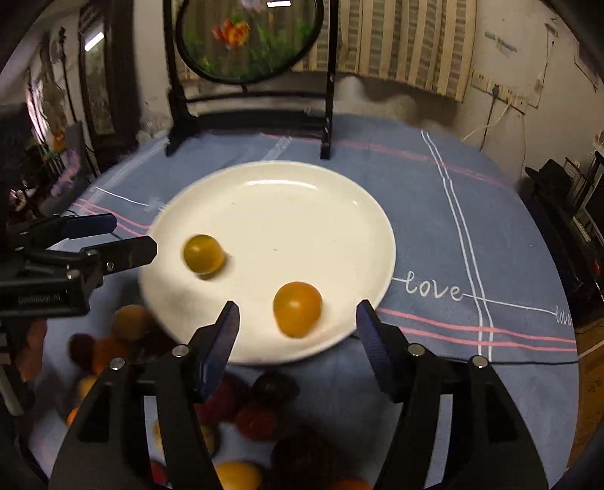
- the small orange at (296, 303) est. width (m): 0.036
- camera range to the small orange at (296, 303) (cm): 16.1
